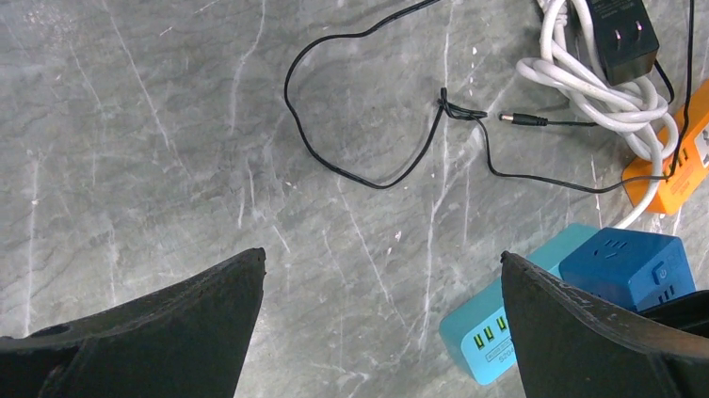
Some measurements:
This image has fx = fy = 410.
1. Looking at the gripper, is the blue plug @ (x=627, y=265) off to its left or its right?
right
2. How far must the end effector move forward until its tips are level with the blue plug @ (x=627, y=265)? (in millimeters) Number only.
65
